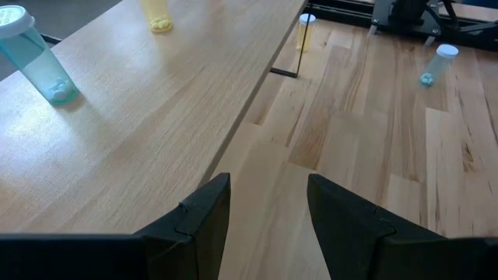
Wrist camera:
- If someone looked at this image through the back of the sheet, on which side of the yellow bottle near <154, 18> would they see the pale blue-green medicine bottle near <25, 47>, right or left?
- right
- If the yellow bottle near <154, 18>'s image x-coordinate (increasing rightward) were mistakenly reported using the cap near <447, 50>'s, would the value be too large or too small?
- too large
- With equal real widths, which would appear narrower in the image: the pale blue-green medicine bottle near <25, 47> or the cap near <447, 50>?
- the cap
- After a horizontal flip of the picture, which one should I tell a viewer is the leftmost, the cap near <447, 50> or the pale blue-green medicine bottle near <25, 47>?
- the cap
